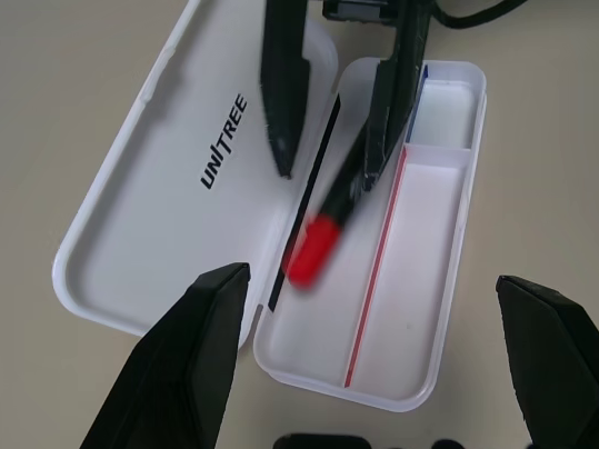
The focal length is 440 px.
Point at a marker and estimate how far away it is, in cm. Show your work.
Position in the image: (323, 230)
Edge pixels: (324, 201), (351, 215)
Size in pixels = √((351 - 324)² + (215 - 201)²) = 30 px
Real size ≈ 1.6 cm
Depth = focal length · real size / size in pixels = 440 · 1.6 / 30 = 23.5 cm
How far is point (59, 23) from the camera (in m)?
0.358
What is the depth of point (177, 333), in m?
0.086
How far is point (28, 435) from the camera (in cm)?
22.2
